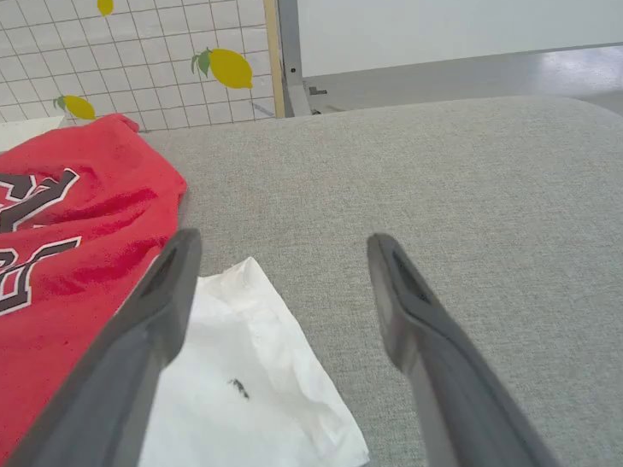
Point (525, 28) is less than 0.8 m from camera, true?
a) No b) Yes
a
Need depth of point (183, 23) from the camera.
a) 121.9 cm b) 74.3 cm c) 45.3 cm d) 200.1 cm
b
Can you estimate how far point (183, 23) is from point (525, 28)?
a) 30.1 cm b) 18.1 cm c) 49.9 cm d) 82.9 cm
d
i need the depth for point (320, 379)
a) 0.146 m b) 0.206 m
b
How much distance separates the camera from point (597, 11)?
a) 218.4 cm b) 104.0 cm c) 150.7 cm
b
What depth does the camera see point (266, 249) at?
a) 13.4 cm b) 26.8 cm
b
